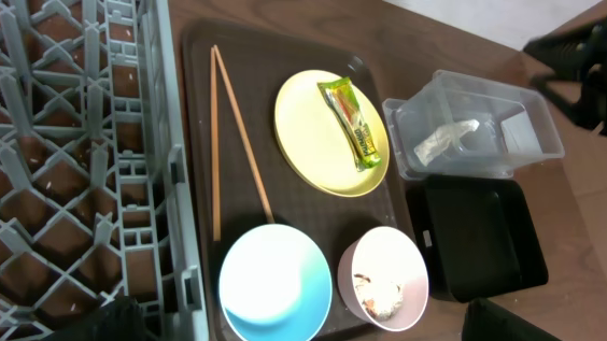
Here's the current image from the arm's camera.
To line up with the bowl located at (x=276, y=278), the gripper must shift left.
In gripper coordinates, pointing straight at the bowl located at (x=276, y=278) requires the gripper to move down.
